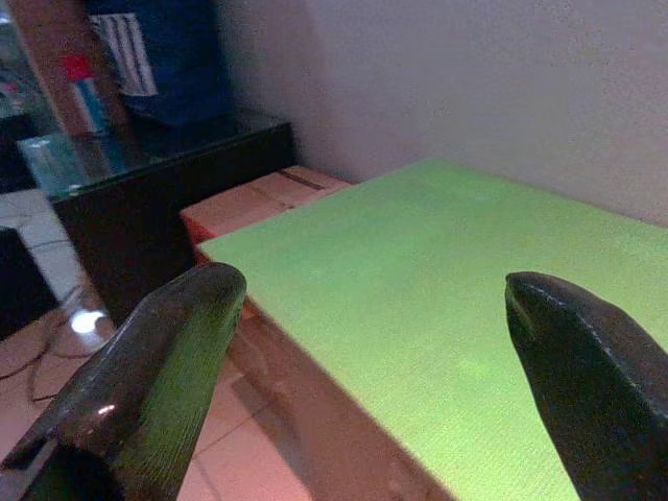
Quick sanity check: the spot at pixel x=616, y=65 more than 1 m out from the camera? Yes or no?
No

Tell me if the spot at pixel x=165, y=154 is farther away than the spot at pixel x=642, y=236. Yes or no?
Yes

Depth to the spot at pixel x=535, y=392, please. (in meters) No need to be exact. Reply in plain English.
Somewhere near 0.09 m.

Is the spot at pixel x=485, y=260 located more distant from the camera compared to the spot at pixel x=326, y=109? Yes or no?
No

